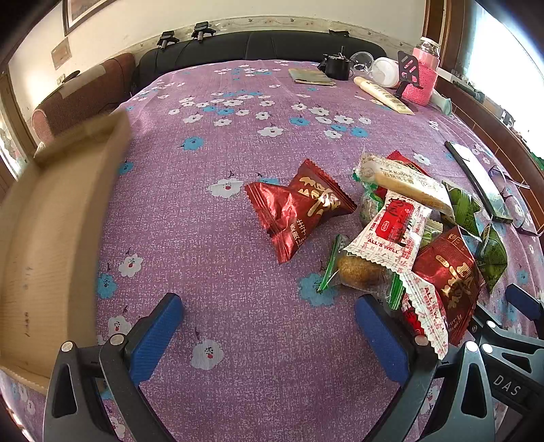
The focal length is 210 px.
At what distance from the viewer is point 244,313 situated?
0.362ft

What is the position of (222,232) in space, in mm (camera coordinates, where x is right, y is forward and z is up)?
(-31, 140, 1)

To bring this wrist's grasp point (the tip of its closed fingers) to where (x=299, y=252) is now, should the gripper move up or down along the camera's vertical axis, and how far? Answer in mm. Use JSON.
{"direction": "up", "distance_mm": 23}

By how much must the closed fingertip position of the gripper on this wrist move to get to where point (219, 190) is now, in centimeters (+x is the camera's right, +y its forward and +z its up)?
(-3.9, 3.0, 6.9)

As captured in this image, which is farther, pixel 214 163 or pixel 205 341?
pixel 214 163

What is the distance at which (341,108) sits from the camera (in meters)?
0.255

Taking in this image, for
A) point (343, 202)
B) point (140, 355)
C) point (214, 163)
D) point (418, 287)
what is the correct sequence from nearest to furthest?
1. point (140, 355)
2. point (418, 287)
3. point (343, 202)
4. point (214, 163)

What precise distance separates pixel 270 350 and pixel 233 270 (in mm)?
53

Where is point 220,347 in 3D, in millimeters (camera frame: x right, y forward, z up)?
(-26, 99, -61)

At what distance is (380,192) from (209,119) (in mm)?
219

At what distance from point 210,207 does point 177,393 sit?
0.129 metres

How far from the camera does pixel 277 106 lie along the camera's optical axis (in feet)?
0.809

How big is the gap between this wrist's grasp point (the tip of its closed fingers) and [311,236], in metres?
0.045

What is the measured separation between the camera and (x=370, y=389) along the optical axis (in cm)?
8.2

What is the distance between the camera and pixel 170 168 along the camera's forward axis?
7.03 inches

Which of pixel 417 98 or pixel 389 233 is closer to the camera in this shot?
pixel 389 233

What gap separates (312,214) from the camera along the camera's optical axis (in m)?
0.115

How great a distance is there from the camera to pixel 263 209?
0.124m

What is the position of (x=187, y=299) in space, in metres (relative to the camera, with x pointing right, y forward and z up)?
(-0.048, 0.114, -0.038)

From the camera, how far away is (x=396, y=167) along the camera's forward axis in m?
0.142

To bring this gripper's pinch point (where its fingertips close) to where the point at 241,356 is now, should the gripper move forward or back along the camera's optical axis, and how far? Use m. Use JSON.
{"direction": "back", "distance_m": 0.034}

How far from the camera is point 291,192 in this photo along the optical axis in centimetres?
12.0

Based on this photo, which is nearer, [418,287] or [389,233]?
[418,287]

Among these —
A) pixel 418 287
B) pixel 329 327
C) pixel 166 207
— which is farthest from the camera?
pixel 166 207

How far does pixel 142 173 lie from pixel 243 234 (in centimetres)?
13.4

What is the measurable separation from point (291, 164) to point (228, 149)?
0.065m

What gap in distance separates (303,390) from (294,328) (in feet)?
0.119
